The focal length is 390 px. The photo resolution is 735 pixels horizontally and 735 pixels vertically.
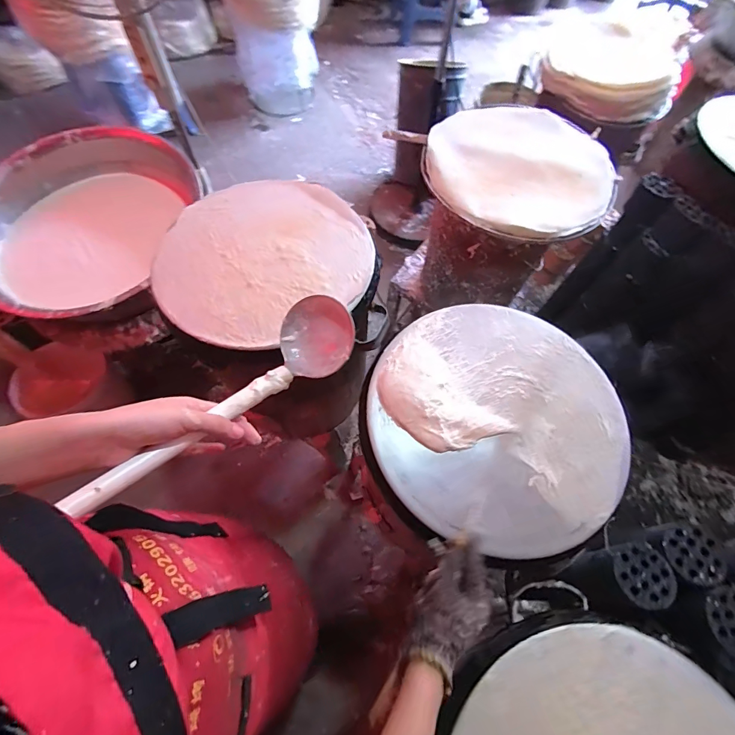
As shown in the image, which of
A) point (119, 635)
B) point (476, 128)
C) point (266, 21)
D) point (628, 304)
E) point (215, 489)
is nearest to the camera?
point (119, 635)

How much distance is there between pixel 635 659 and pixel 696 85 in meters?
2.473

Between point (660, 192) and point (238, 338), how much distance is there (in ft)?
3.704

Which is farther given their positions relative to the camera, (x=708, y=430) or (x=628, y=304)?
(x=708, y=430)

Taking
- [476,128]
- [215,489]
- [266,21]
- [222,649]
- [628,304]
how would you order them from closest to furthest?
[222,649]
[476,128]
[628,304]
[215,489]
[266,21]

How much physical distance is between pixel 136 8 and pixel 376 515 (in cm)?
117.4

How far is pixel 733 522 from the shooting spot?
50.05 inches

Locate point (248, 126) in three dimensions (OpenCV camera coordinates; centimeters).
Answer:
(-63.8, -129.8, 207.9)

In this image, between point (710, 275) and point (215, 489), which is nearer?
point (710, 275)

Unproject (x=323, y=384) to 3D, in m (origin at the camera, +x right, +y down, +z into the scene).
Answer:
(-0.099, 0.037, 0.877)

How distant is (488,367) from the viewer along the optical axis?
601mm

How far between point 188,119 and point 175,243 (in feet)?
5.862

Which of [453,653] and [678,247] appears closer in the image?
[453,653]

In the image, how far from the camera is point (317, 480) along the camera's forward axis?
4.307ft

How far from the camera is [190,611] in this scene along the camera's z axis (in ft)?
1.205

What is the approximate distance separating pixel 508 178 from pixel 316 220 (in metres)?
0.397

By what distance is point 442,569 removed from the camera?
0.433m

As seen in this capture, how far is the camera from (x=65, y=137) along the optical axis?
96.7cm

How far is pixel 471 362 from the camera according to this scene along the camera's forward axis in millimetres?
604

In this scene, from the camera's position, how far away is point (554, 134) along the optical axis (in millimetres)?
864

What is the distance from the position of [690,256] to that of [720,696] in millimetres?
947

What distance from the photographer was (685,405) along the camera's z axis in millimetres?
1337

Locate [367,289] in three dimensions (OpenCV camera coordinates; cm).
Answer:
(0.0, -13.6, 67.1)
